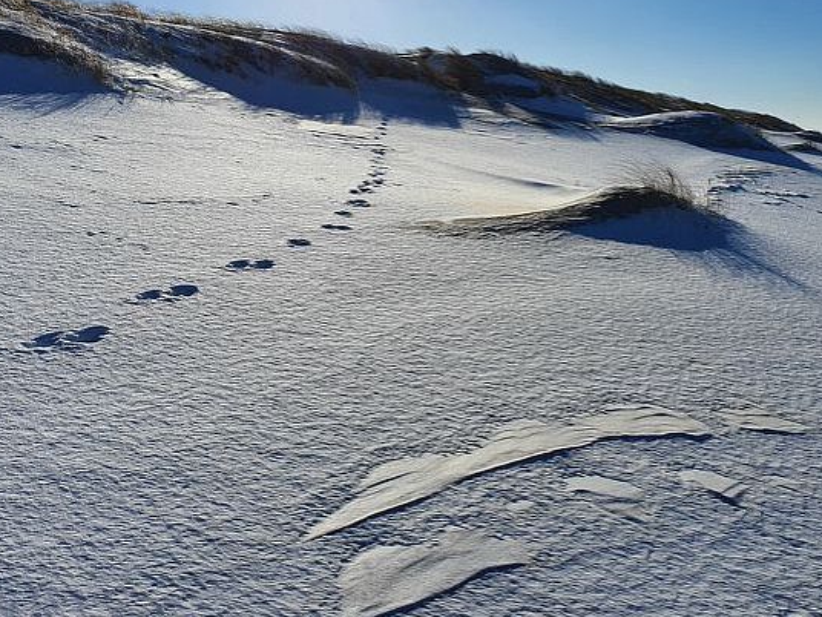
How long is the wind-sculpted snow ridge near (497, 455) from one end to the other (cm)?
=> About 202.5 centimetres
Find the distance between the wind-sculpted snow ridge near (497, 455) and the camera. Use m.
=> About 3.961 metres
